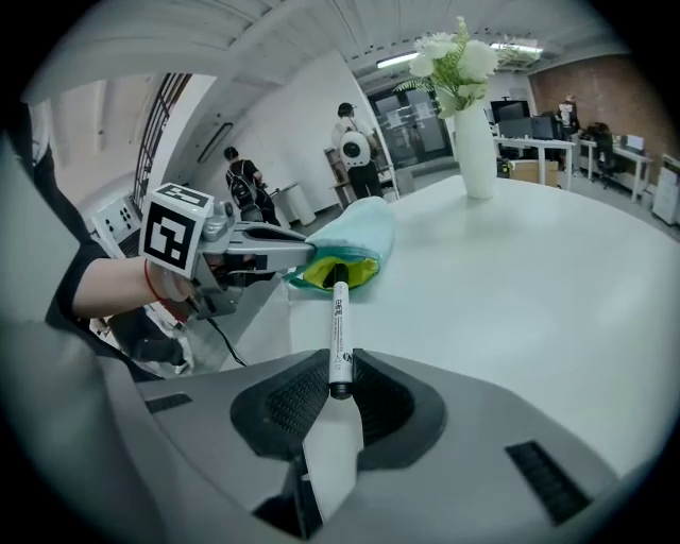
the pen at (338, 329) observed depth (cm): 13
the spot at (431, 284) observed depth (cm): 16
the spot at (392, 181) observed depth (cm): 213
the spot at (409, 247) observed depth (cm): 23
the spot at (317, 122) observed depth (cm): 205
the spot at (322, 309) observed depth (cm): 20
